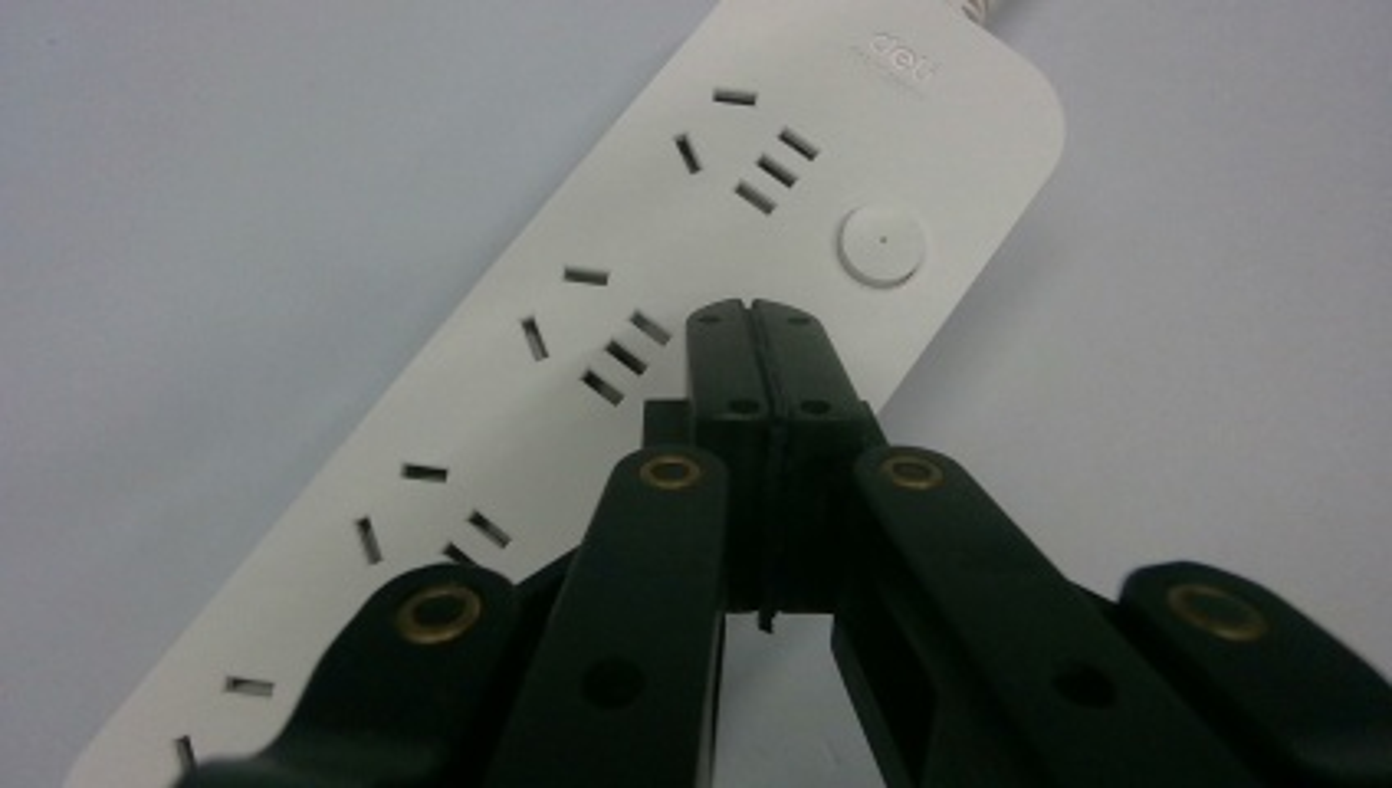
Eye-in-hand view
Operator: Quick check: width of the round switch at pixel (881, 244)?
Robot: 1.4cm
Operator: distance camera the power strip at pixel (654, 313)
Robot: 11.9cm
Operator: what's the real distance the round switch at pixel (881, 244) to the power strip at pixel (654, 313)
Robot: 4.0cm
